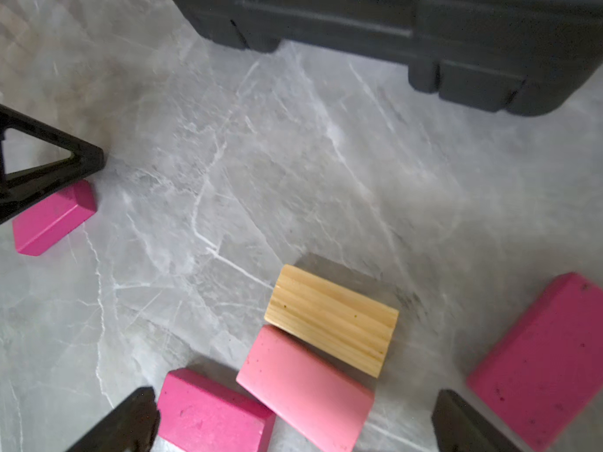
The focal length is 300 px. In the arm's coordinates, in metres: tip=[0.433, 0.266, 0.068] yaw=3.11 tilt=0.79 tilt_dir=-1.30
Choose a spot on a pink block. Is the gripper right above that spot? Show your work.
Pink block: at (305, 394)
Going straight down, the gripper lands at: (325, 383)
Error right in the picture ~ -0.010 m
Error up in the picture ~ -0.005 m
Picture right, in the arm's axes = (cos(yaw), sin(yaw)) = (cos(3.11), sin(3.11)) = (-1.000, 0.032)
Picture up, in the arm's axes = (-sin(yaw), cos(yaw)) = (-0.032, -1.000)
Move = error right * picture right + error up * picture up = -0.010 * (-1.000, 0.032) + (-0.005) * (-0.032, -1.000) = (0.010, 0.005) m
Goal = tip + move = (0.433, 0.266) + (0.010, 0.005) = (0.443, 0.271) m
Distance to move = sqrt(0.010**2 + 0.005**2) = 0.011 m
Lined up (within 0.02 m)? 0.011 < 0.02, so yes
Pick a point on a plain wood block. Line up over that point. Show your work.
Plain wood block: at (332, 319)
Going straight down, the gripper lands at: (325, 383)
Error right in the picture ~ 0.004 m
Error up in the picture ~ 0.026 m
Picture right, in the arm's axes = (cos(yaw), sin(yaw)) = (cos(3.11), sin(3.11)) = (-1.000, 0.032)
Picture up, in the arm's axes = (-sin(yaw), cos(yaw)) = (-0.032, -1.000)
Move = error right * picture right + error up * picture up = 0.004 * (-1.000, 0.032) + 0.026 * (-0.032, -1.000) = (-0.005, -0.026) m
Goal = tip + move = (0.433, 0.266) + (-0.005, -0.026) = (0.428, 0.240) m
Distance to move = sqrt((-0.005)**2 + (-0.026)**2) = 0.026 m
Already lined up (within 0.02 m)? 0.026 >= 0.02, so no
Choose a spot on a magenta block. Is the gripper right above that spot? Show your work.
Magenta block: at (214, 426)
Going straight down, the gripper lands at: (325, 383)
Error right in the picture ~ -0.057 m
Error up in the picture ~ -0.021 m
Picture right, in the arm's axes = (cos(yaw), sin(yaw)) = (cos(3.11), sin(3.11)) = (-1.000, 0.032)
Picture up, in the arm's axes = (-sin(yaw), cos(yaw)) = (-0.032, -1.000)
Move = error right * picture right + error up * picture up = -0.057 * (-1.000, 0.032) + (-0.021) * (-0.032, -1.000) = (0.058, 0.019) m
Goal = tip + move = (0.433, 0.266) + (0.058, 0.019) = (0.491, 0.285) m
Distance to move = sqrt(0.058**2 + 0.019**2) = 0.061 m
Lined up (within 0.02 m)? 0.061 >= 0.02, so no
